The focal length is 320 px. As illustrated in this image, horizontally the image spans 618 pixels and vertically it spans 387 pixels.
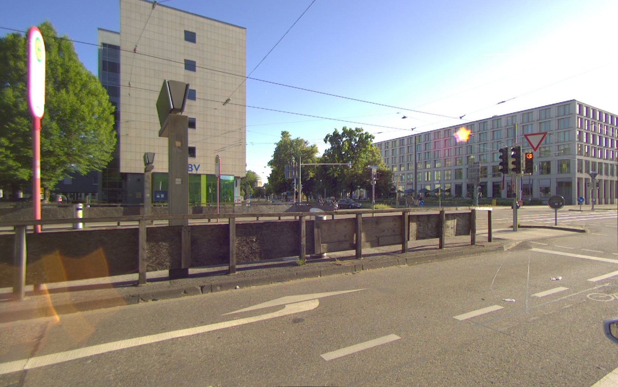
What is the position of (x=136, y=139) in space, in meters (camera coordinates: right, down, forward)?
(-19.33, -6.00, 35.00)

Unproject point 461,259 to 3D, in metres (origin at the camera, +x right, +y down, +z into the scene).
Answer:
(3.55, 1.44, 7.52)

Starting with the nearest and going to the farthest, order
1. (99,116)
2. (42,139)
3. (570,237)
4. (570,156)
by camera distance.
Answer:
(570,237)
(42,139)
(99,116)
(570,156)

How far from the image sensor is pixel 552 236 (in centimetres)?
1180

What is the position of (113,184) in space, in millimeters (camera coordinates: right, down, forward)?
(-28516, -1486, 45685)

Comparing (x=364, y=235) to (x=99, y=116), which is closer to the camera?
(x=364, y=235)

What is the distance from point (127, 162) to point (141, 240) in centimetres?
3462

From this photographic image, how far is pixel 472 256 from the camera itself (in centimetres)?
783

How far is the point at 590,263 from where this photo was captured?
24.1 ft

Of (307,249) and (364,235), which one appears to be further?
(364,235)

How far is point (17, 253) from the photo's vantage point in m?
4.22

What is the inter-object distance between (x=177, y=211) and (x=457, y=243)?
7.54 metres

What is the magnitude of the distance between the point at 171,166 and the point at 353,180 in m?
63.1

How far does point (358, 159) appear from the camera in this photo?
2442 inches

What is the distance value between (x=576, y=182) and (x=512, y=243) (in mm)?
84595

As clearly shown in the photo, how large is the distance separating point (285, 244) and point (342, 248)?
1387 mm

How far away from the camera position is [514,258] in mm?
7896

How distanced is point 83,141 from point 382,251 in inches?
1192

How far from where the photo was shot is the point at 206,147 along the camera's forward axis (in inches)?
1528

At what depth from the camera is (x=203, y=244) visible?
17.9ft

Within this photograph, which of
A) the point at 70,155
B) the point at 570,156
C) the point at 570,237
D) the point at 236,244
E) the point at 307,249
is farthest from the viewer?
the point at 570,156

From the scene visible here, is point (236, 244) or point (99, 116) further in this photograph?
point (99, 116)

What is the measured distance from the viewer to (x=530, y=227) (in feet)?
45.4
